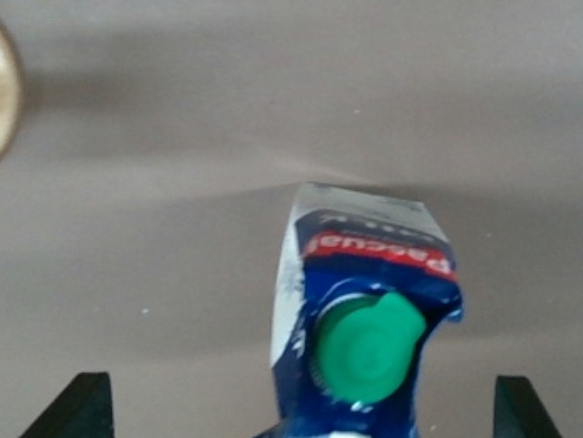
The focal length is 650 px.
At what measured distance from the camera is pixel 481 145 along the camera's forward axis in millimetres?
365

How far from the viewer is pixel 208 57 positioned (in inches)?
14.26

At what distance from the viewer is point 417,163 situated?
0.369 m

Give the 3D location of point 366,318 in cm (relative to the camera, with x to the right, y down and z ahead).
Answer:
(2.2, 2.9, 19.4)

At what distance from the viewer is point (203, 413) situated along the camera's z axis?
0.404 metres

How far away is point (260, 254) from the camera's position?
15.08 inches

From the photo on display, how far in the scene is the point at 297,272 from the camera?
0.217 m

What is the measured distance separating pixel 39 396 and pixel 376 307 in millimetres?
285

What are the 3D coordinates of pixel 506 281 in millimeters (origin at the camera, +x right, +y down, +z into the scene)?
(128, 37, 380)

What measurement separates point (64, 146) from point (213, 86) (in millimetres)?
91

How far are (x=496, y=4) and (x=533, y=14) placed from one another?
0.072 ft

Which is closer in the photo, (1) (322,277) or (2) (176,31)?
(1) (322,277)

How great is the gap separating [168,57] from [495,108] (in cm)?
18.7

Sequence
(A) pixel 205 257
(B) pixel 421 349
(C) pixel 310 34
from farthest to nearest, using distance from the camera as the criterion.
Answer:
(A) pixel 205 257, (C) pixel 310 34, (B) pixel 421 349

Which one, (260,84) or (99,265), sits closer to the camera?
(260,84)

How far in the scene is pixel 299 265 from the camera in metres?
0.216

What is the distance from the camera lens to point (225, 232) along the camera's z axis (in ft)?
1.251

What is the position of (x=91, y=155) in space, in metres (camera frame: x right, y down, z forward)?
(-0.113, -0.037, 0.376)

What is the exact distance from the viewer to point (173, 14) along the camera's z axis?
1.176ft

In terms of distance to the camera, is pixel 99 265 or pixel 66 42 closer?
pixel 66 42

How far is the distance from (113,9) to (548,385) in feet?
1.105

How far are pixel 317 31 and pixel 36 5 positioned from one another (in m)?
0.156

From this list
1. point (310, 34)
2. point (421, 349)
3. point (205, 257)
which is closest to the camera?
point (421, 349)
